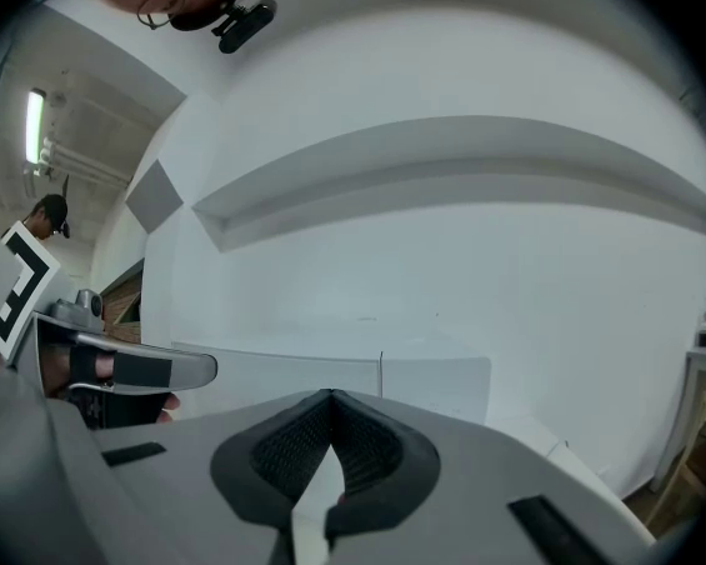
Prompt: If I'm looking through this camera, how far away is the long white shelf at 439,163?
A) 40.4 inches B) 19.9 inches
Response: B

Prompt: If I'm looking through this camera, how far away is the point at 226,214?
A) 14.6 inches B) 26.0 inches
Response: B

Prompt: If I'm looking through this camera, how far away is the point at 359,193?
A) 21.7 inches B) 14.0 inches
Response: A

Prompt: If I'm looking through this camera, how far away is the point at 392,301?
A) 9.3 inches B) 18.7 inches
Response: B

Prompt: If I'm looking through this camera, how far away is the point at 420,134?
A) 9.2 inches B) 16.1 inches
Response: B

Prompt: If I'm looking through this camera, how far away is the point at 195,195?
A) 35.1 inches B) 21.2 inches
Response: B

